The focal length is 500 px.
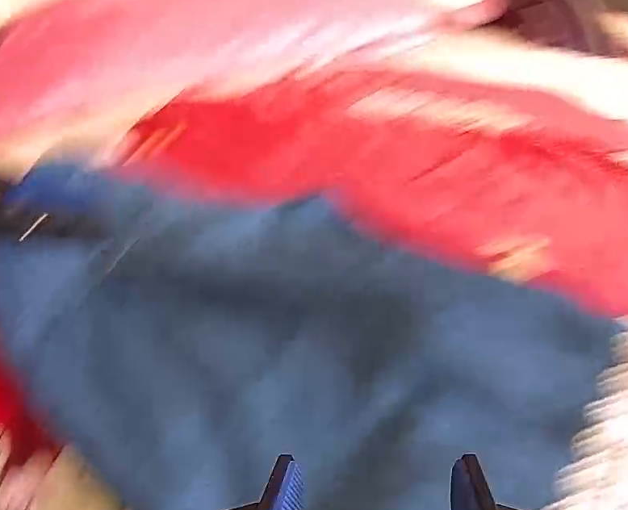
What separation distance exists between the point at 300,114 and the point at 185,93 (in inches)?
7.32

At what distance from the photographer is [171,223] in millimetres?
335

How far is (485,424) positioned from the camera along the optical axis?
7.49 inches

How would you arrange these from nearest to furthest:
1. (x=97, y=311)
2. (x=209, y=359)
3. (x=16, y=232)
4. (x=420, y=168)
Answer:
(x=16, y=232) < (x=209, y=359) < (x=97, y=311) < (x=420, y=168)

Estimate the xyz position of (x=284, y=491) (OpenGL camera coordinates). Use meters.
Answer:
(-0.007, -0.049, -0.095)

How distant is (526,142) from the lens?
0.48 meters

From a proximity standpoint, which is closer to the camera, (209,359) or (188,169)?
(209,359)

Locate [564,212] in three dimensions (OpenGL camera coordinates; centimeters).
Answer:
(19.9, 4.1, -36.5)

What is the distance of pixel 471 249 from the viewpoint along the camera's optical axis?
31.8 centimetres

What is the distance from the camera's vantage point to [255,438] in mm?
198

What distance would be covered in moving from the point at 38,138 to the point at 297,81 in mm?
414

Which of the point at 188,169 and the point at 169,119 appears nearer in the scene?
the point at 188,169

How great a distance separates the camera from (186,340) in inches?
9.99

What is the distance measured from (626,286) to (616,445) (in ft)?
0.47

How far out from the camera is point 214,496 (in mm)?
178

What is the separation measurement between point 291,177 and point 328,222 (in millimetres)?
120

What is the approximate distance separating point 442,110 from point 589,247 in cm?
31.6

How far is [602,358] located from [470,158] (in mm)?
273

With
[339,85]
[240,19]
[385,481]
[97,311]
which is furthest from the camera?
[240,19]

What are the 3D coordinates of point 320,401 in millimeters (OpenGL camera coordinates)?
(2, -63, -210)

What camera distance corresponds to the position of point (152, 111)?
60.7 centimetres

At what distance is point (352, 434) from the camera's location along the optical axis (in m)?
0.19

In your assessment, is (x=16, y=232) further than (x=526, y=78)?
No
